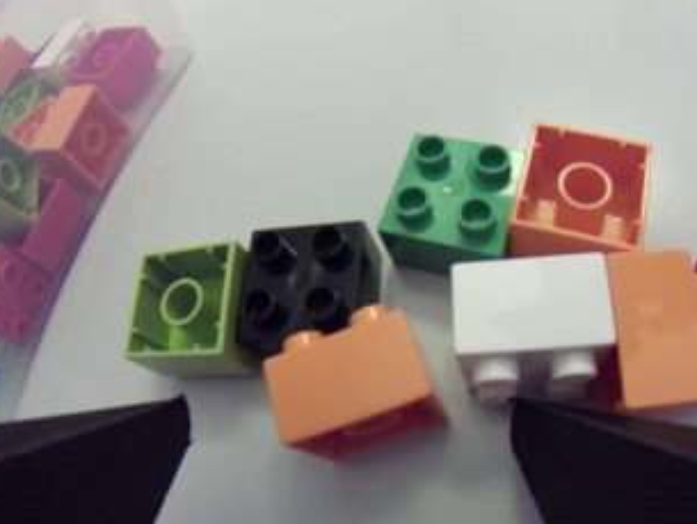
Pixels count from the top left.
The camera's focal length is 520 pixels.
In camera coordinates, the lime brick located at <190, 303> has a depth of 14.0 cm.
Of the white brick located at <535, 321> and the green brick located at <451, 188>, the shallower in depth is the white brick.
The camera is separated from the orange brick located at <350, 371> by 10.1 cm.
